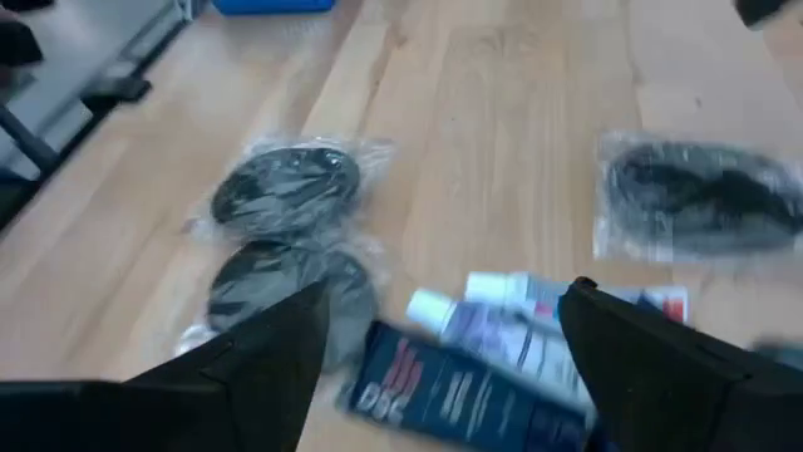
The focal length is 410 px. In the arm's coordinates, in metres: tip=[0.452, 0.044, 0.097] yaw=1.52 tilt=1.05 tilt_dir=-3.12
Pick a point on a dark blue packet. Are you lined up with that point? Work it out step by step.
Dark blue packet: at (438, 389)
Going straight down, the gripper lands at: (449, 388)
Error right in the picture ~ -0.005 m
Error up in the picture ~ 0.001 m
Picture right, in the arm's axes = (cos(yaw), sin(yaw)) = (cos(1.52), sin(1.52)) = (0.051, 0.999)
Picture up, in the arm's axes = (-sin(yaw), cos(yaw)) = (-0.999, 0.051)
Move = error right * picture right + error up * picture up = -0.005 * (0.051, 0.999) + 0.001 * (-0.999, 0.051) = (-0.001, -0.005) m
Target = tip + move = (0.452, 0.044) + (-0.001, -0.005) = (0.451, 0.039) m
Distance to move = sqrt((-0.001)**2 + (-0.005)**2) = 0.005 m
Lined up (within 0.02 m)? 0.005 < 0.02, so yes
